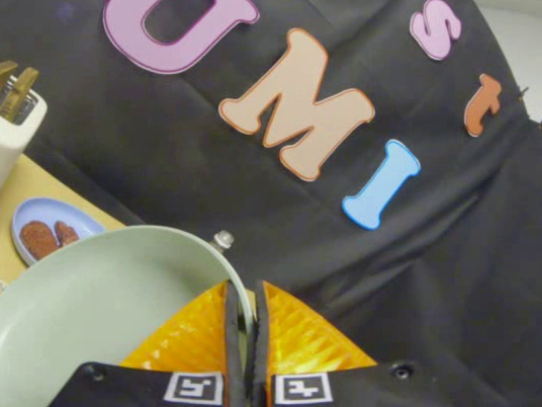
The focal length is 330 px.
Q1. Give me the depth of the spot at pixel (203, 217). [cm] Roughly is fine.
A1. 87

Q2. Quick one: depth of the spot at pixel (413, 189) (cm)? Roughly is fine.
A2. 109

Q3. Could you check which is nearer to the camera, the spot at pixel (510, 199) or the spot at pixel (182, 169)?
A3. spot at pixel (182, 169)

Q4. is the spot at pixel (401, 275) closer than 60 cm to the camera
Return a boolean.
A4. false

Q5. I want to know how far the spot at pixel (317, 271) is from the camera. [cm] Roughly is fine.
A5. 103

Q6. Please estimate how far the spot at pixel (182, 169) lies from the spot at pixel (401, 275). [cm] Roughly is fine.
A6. 97

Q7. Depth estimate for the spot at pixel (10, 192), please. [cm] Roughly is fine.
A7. 47

